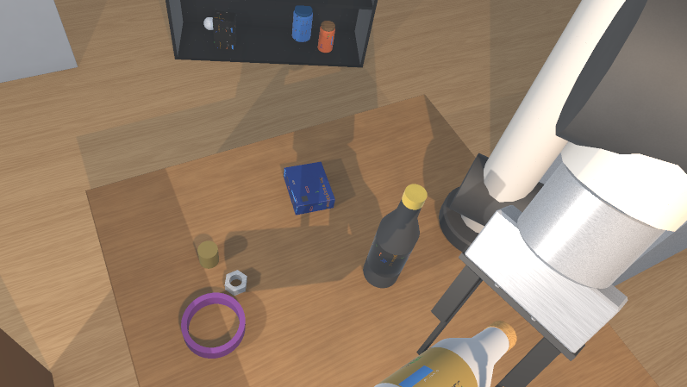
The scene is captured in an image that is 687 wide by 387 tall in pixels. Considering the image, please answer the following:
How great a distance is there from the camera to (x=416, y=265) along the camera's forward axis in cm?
86.9

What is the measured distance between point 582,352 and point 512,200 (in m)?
0.27

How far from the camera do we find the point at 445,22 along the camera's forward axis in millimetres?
2560

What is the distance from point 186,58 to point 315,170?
57.84 inches

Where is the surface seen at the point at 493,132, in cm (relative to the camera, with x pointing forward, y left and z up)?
(215.1, -63.5, 26.0)

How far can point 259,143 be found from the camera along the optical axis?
3.195ft

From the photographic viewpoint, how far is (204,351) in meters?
0.71

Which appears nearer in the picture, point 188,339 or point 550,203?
point 550,203

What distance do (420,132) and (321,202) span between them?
29.9 centimetres

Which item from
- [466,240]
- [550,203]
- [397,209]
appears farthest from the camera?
[466,240]

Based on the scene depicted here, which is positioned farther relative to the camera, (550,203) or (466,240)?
(466,240)

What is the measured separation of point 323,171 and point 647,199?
2.179 feet

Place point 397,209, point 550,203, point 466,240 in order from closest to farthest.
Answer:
point 550,203, point 397,209, point 466,240

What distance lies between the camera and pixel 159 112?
1951 millimetres

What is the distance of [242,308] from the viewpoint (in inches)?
29.70

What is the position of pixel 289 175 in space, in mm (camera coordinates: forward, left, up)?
(904, 98, 33)

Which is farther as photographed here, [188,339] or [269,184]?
[269,184]

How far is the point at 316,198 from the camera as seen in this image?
88.3cm

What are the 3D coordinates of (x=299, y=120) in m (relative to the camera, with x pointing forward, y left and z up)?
(2.034, 0.179, 0.298)

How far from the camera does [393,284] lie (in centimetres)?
84.0

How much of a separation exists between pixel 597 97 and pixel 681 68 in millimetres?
38

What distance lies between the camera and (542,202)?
34.2 cm

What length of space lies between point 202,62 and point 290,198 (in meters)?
1.46
